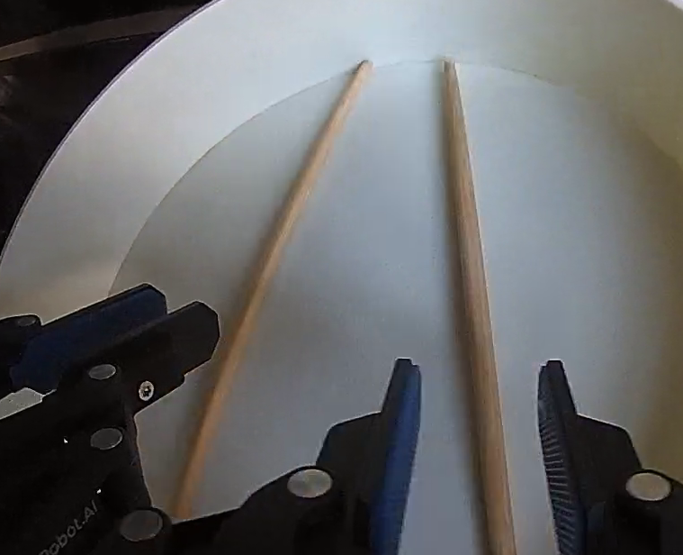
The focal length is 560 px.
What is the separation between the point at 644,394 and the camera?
136 millimetres

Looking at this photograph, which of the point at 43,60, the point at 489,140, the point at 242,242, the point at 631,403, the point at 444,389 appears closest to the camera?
the point at 631,403

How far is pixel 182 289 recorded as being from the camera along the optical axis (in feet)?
0.733

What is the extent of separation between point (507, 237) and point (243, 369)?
0.103 meters

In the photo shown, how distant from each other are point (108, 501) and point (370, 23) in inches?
7.25

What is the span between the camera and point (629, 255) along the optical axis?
0.494 feet

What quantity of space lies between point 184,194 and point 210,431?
0.350 ft

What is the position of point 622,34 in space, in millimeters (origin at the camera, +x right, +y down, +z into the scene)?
(80, -73, 136)

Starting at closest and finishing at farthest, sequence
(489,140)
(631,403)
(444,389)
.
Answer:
(631,403)
(444,389)
(489,140)

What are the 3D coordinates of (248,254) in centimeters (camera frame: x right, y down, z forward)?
(-3.6, -0.9, 21.4)

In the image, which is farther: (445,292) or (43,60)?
(43,60)

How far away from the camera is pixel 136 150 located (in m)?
0.228

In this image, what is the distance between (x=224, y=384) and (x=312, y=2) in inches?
5.69

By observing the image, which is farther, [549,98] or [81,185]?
[81,185]

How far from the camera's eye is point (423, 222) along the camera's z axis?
18.5cm

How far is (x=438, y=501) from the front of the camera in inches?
5.95

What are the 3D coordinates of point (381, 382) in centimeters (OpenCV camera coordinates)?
(1.2, 3.3, 17.2)

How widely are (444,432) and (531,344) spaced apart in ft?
0.121

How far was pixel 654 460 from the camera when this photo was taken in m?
0.129

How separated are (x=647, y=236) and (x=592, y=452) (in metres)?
0.096

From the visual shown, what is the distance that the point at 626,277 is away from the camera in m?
0.149

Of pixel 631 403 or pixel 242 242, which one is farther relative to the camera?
pixel 242 242

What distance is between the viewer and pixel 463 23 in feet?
0.598
